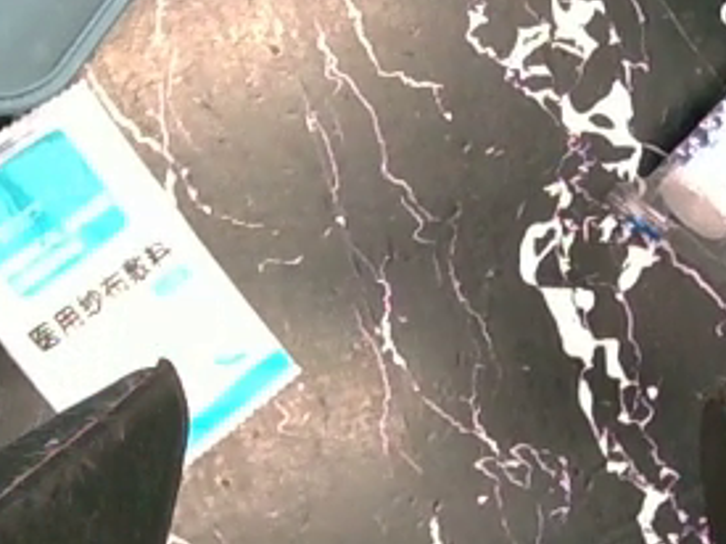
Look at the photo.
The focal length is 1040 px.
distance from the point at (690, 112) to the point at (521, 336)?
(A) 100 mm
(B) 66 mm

(A) 100 mm

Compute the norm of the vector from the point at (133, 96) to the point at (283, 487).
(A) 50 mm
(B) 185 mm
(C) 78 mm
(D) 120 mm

(D) 120 mm

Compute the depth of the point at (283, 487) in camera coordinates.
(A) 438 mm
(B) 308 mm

(B) 308 mm

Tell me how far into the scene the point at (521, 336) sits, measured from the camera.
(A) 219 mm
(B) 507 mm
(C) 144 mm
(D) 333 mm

(D) 333 mm

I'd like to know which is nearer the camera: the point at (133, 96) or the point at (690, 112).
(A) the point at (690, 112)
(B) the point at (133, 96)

(B) the point at (133, 96)

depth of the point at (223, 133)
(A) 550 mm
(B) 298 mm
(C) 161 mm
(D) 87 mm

(B) 298 mm

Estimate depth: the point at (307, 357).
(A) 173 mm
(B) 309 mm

(B) 309 mm

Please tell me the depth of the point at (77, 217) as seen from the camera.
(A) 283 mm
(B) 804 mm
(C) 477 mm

(A) 283 mm

